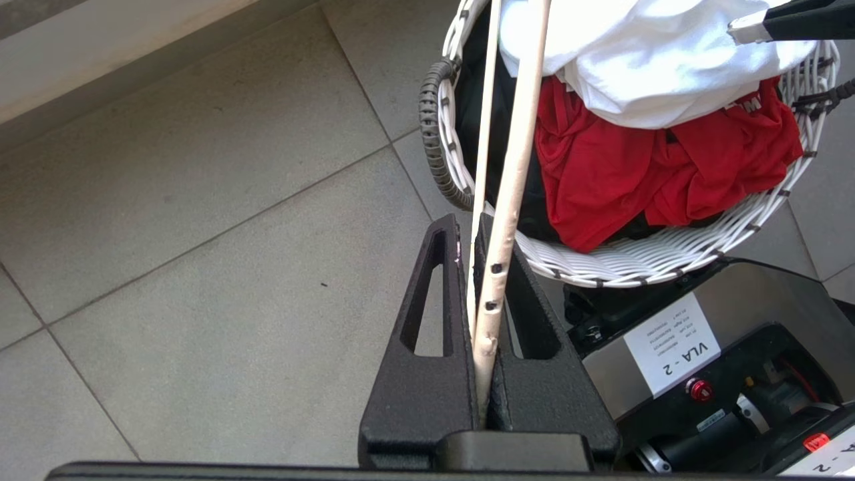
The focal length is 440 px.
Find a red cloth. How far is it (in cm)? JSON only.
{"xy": [675, 174], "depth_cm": 40.0}
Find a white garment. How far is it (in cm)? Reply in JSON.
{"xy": [648, 55], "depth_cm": 31.2}
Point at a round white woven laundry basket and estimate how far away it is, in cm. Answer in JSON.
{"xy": [628, 262], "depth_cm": 44.4}
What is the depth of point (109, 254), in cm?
65.7
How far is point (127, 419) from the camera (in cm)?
69.0
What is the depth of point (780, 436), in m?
0.479
